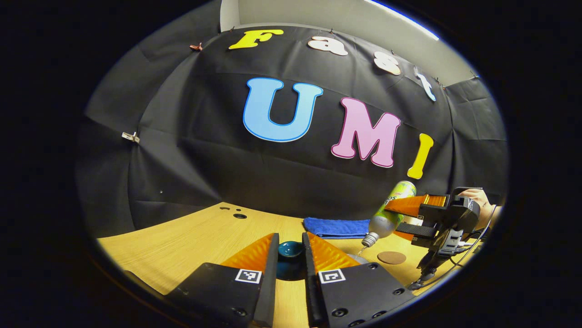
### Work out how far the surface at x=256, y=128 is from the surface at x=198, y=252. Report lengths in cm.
Around 51.3 cm

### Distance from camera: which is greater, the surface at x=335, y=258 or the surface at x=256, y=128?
The surface at x=256, y=128

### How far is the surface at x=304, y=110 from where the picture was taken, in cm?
Around 56.1 cm

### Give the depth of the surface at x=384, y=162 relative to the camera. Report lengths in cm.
Around 59.3 cm

